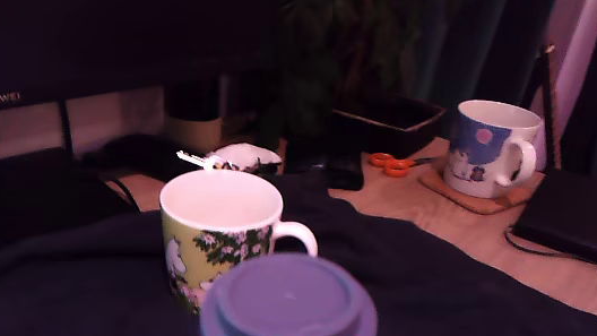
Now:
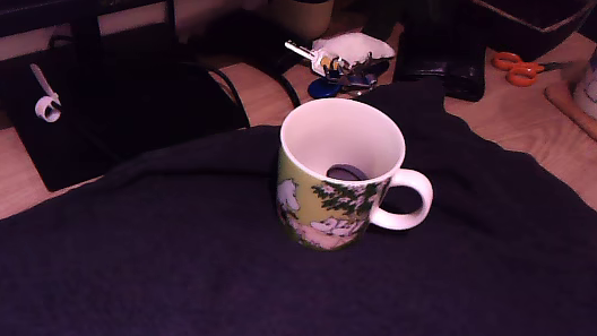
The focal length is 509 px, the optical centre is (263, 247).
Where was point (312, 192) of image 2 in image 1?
[195, 246]
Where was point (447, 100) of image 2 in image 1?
[331, 190]
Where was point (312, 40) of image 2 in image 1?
[205, 153]
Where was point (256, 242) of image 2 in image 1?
[146, 316]
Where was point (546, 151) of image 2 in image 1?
[427, 221]
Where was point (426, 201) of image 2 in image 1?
[312, 251]
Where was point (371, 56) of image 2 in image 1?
[259, 161]
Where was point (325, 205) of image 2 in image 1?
[209, 259]
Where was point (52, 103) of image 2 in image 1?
out of view
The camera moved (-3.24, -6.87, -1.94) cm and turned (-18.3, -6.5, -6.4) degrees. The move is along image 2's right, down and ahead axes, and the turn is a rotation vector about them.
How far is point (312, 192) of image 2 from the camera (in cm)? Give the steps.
Match in image 1: (195, 246)
Lens distortion: small
Corrected for the turn = (195, 246) rotated by (18.3, 6.5, 6.4) degrees = (261, 74)
Disparity in y = 74 - 192 = -118 px
Pixels from centre = 74 - 247 = -173 px
Depth = (focal length * move down - pixels from centre * move ahead) / disparity = (509 * (-6.87) - (-173) * (-1.94)) / (-118) = (-3496.83 - 335.62) / (-118) = -3832.45 / (-118) = 32.5 cm
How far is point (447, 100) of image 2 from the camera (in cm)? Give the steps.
Match in image 1: (331, 190)
Lens distortion: small
Corrected for the turn = (331, 190) rotated by (18.3, 6.5, 6.4) degrees = (417, 22)
Disparity in y = 22 - 100 = -78 px
Pixels from centre = 22 - 247 = -225 px
Depth = (focal length * move down - pixels from centre * move ahead) / disparity = (509 * (-6.87) - (-225) * (-1.94)) / (-78) = (-3496.83 - 436.5) / (-78) = -3933.33 / (-78) = 50.4 cm
